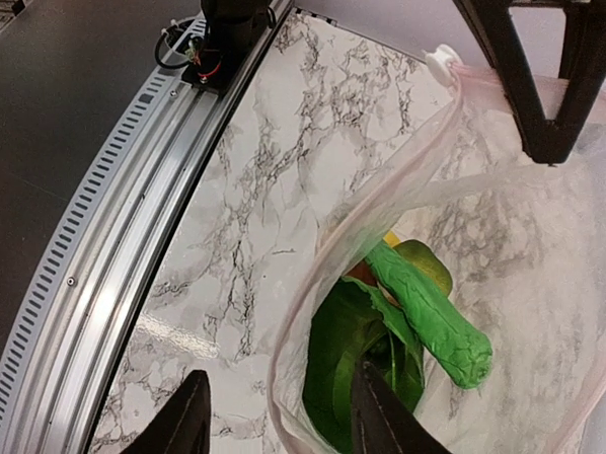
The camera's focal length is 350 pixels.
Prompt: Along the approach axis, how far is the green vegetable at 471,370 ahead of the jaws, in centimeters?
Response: 3.9 centimeters

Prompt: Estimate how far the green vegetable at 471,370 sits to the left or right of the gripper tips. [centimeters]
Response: 10.6 centimeters right

